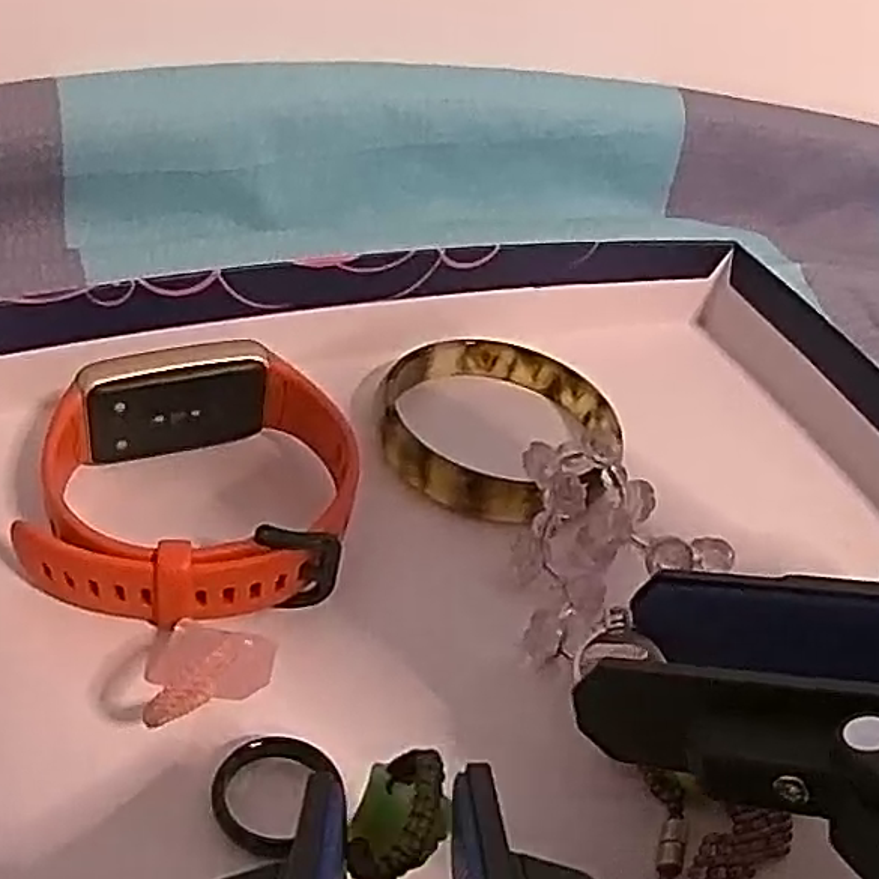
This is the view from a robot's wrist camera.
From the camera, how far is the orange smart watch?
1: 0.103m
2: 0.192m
2

